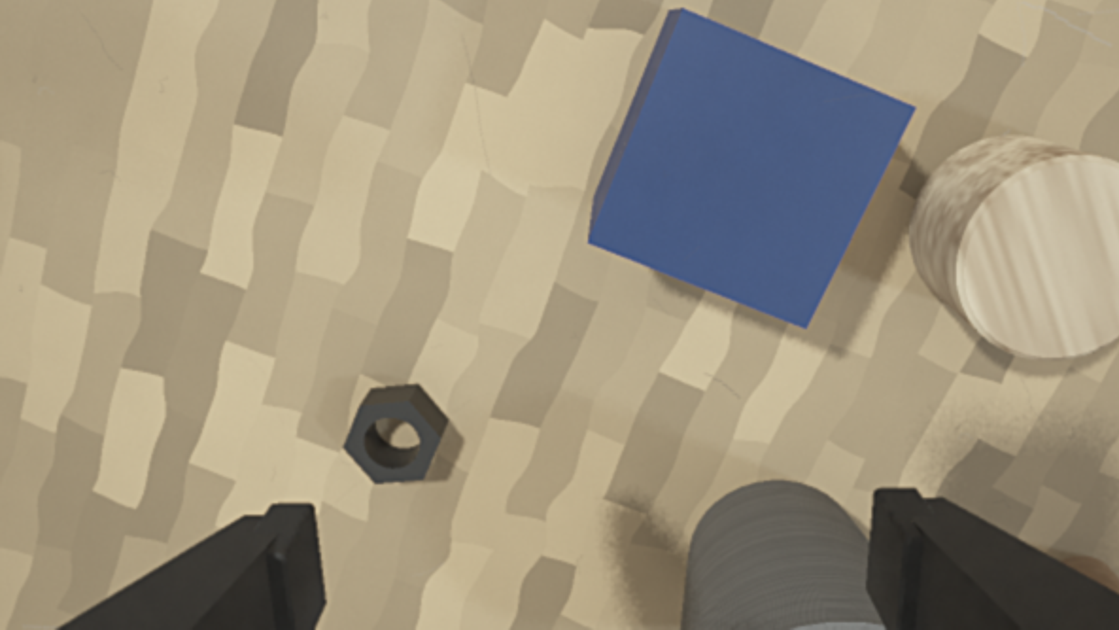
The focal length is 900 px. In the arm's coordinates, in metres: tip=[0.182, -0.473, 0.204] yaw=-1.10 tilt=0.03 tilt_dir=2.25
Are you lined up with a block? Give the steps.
Block: pixel (743, 167)
Going straight down, the gripper lands at: (606, 287)
Offset right in the image ≈ 0.032 m
Offset up in the image ≈ 0.044 m
Image right, in the arm's axes = (cos(yaw), sin(yaw)) = (cos(-1.10), sin(-1.10)) = (0.454, -0.891)
Image up, in the arm's axes = (-sin(yaw), cos(yaw)) = (0.891, 0.454)
Move = offset right · image right + offset up · image up = 0.032 · (0.454, -0.891) + 0.044 · (0.891, 0.454) = (0.054, -0.009) m
Goal = tip + move = (0.182, -0.473) + (0.054, -0.009) = (0.236, -0.482) m
Length of the move = √(0.054² + (-0.009)²) = 0.055 m
Lined up (within 0.02 m)? 0.055 ≥ 0.02, so no
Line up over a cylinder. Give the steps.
Cylinder: pixel (1040, 245)
Going straight down, the gripper lands at: (606, 287)
Offset right in the image ≈ 0.106 m
Offset up in the image ≈ 0.023 m
Image right, in the arm's axes = (cos(yaw), sin(yaw)) = (cos(-1.10), sin(-1.10)) = (0.454, -0.891)
Image up, in the arm's axes = (-sin(yaw), cos(yaw)) = (0.891, 0.454)
Move = offset right · image right + offset up · image up = 0.106 · (0.454, -0.891) + 0.023 · (0.891, 0.454) = (0.069, -0.084) m
Goal = tip + move = (0.182, -0.473) + (0.069, -0.084) = (0.251, -0.557) m
Length of the move = √(0.069² + (-0.084)²) = 0.109 m
Already lined up (within 0.02 m)? 0.109 ≥ 0.02, so no
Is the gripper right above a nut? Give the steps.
Nut: pixel (386, 455)
Going straight down, the gripper lands at: (606, 287)
Offset right in the image ≈ -0.068 m
Offset up in the image ≈ -0.050 m
Image right, in the arm's axes = (cos(yaw), sin(yaw)) = (cos(-1.10), sin(-1.10)) = (0.454, -0.891)
Image up, in the arm's axes = (-sin(yaw), cos(yaw)) = (0.891, 0.454)
Move = offset right · image right + offset up · image up = -0.068 · (0.454, -0.891) + (-0.050) · (0.891, 0.454) = (-0.075, 0.038) m
Goal = tip + move = (0.182, -0.473) + (-0.075, 0.038) = (0.107, -0.435) m
Length of the move = √((-0.075)² + 0.038²) = 0.084 m
Lined up (within 0.02 m)? 0.084 ≥ 0.02, so no
